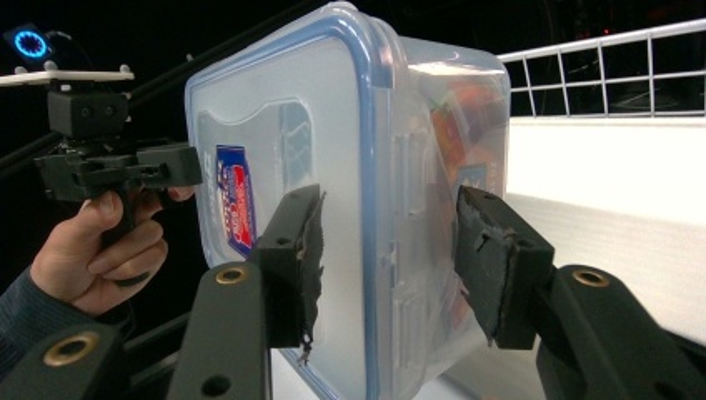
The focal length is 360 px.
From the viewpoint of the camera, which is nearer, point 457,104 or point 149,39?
point 457,104

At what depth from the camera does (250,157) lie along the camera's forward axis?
0.601ft

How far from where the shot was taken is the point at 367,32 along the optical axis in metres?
0.08

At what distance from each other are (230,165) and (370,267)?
13.4cm

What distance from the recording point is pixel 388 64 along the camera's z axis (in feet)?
0.28

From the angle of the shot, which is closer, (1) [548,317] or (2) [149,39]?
(1) [548,317]

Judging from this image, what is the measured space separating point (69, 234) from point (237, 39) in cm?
95.4

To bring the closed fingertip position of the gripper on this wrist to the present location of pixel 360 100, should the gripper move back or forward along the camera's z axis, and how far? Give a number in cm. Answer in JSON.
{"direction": "back", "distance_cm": 2.6}

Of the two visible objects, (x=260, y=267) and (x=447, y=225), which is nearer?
(x=260, y=267)

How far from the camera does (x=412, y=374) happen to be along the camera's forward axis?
0.11 m

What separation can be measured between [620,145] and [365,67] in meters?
0.23

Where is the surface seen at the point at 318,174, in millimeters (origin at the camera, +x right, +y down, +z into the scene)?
(-11, -9, 123)

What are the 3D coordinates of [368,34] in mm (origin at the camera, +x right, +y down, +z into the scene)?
(4, -38, 83)

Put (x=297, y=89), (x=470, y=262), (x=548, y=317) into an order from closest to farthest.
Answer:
(x=548, y=317) → (x=470, y=262) → (x=297, y=89)

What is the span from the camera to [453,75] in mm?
113

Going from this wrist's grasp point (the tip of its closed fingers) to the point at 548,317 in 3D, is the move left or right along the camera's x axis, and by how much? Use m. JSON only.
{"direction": "right", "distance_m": 0.030}

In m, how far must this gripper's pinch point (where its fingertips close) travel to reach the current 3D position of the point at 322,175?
0.03

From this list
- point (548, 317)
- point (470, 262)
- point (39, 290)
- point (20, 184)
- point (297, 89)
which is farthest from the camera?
point (20, 184)

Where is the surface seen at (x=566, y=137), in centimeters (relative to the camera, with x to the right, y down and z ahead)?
(16.0, -4.7, 26.6)

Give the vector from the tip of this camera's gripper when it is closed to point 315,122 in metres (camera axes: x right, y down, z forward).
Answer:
(-0.020, -0.033, 0.002)

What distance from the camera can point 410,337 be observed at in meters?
0.11

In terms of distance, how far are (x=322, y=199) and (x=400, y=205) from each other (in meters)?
0.03

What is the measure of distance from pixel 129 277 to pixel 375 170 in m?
0.25

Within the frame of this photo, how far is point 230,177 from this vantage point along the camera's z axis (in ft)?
0.67

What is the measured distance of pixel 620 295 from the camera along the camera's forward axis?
6.5 cm

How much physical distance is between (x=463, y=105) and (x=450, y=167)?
21 millimetres

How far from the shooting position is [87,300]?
27.2 cm
